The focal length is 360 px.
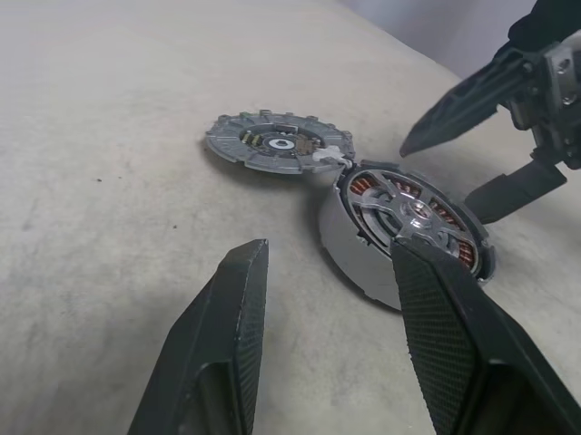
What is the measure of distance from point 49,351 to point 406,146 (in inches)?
7.15

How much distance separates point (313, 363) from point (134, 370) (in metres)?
0.062

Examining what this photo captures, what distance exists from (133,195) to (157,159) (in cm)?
3.1

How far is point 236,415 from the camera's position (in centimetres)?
6.6

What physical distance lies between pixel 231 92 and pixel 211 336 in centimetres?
24.3

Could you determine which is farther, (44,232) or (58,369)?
(44,232)

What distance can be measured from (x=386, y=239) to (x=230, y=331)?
10.6 centimetres

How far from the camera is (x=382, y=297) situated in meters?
0.153

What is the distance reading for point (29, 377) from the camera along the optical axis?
10.2cm

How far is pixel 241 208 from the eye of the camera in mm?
184

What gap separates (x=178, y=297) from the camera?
0.449 feet

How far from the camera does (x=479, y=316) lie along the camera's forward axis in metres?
0.065

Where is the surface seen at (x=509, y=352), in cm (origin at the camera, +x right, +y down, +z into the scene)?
(3.7, 2.3, 6.0)

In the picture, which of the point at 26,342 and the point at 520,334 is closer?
the point at 520,334

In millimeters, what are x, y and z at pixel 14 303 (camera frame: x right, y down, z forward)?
(-90, 28, 115)

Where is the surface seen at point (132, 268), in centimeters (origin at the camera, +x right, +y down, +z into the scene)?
(-6.2, 2.0, 14.0)

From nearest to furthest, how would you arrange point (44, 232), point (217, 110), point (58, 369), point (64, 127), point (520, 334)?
point (520, 334) → point (58, 369) → point (44, 232) → point (64, 127) → point (217, 110)

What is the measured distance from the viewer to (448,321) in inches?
2.70

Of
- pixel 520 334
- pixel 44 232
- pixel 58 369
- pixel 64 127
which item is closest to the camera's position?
pixel 520 334

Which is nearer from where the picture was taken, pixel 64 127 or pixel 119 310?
pixel 119 310

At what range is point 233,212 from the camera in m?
0.180

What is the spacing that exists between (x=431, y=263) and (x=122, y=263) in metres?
0.115

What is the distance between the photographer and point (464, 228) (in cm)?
19.1
